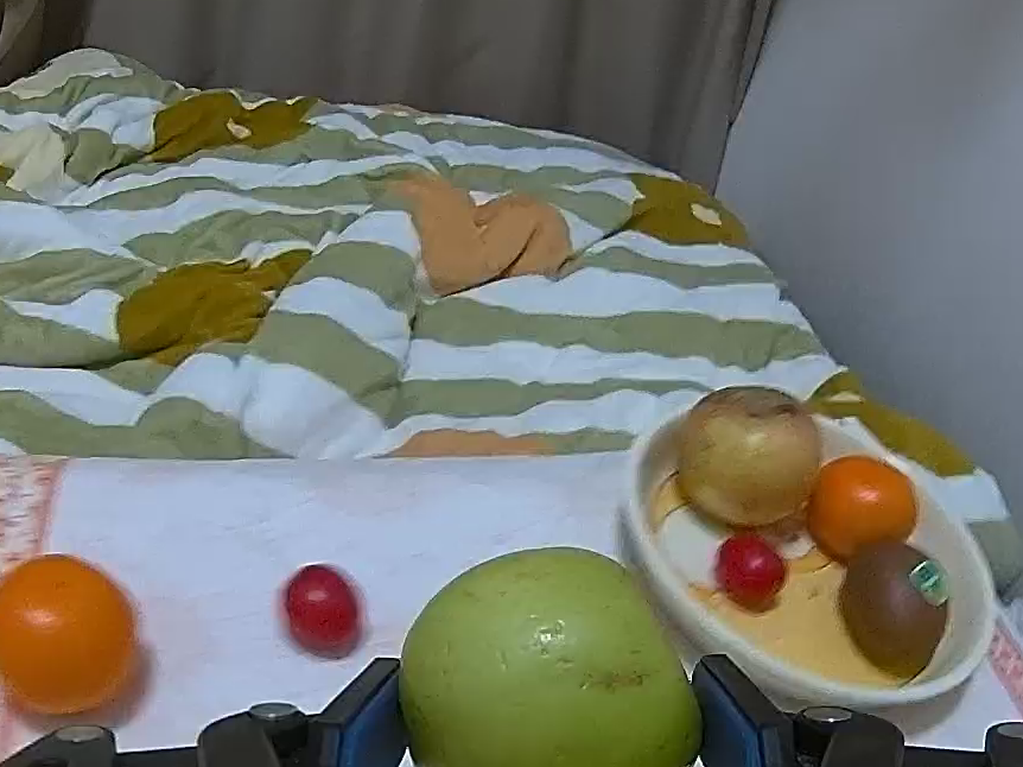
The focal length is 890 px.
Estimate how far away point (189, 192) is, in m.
0.914
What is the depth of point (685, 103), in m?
1.465
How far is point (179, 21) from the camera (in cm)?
118.4
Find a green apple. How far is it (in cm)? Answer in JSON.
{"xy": [552, 718], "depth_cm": 12.3}
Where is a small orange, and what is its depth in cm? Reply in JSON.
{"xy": [57, 622], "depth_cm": 26.0}
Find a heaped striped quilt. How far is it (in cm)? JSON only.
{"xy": [83, 258], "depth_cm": 76.1}
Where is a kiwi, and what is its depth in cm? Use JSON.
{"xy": [895, 601], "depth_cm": 38.1}
